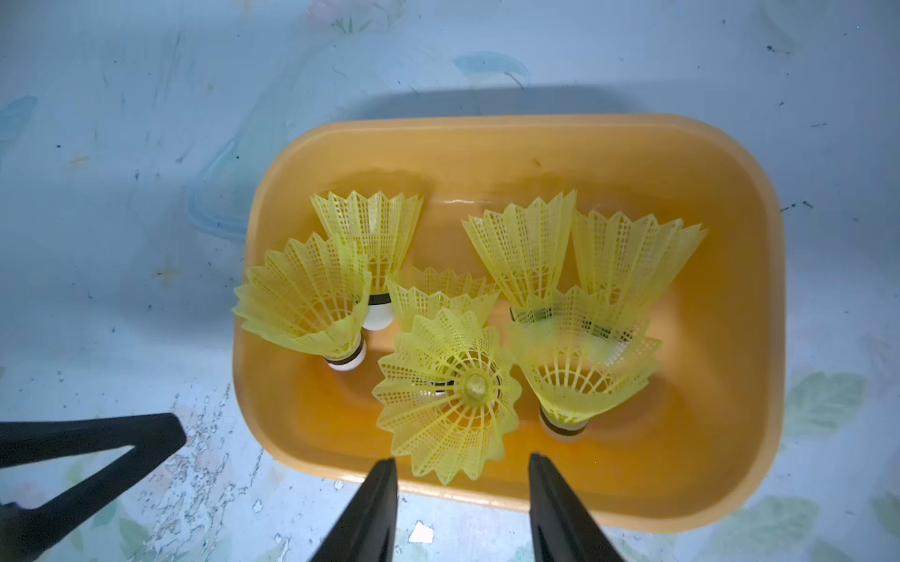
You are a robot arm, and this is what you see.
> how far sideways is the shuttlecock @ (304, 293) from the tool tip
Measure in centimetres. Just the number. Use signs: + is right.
-8.0
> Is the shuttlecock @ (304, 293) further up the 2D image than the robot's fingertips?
yes
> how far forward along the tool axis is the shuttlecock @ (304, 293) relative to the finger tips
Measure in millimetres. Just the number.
87
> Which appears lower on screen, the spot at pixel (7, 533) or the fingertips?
the spot at pixel (7, 533)
